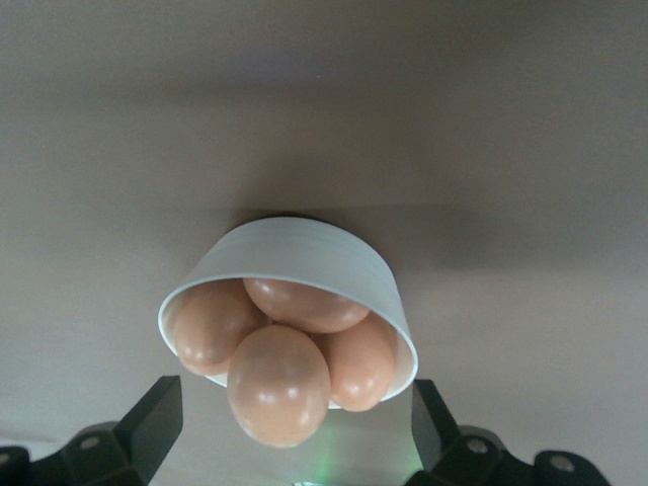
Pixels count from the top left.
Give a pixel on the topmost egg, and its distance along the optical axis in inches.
x=278, y=385, 6.0 inches
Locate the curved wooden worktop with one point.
I can't answer that: there isn't a curved wooden worktop in the photo.
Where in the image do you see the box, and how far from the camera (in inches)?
This photo doesn't show any box.
